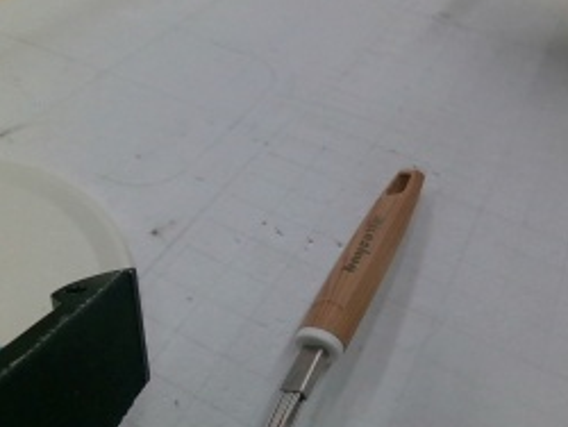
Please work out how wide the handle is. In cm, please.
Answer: That'd be about 2.1 cm.
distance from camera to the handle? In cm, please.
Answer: The camera is 19.7 cm from the handle.
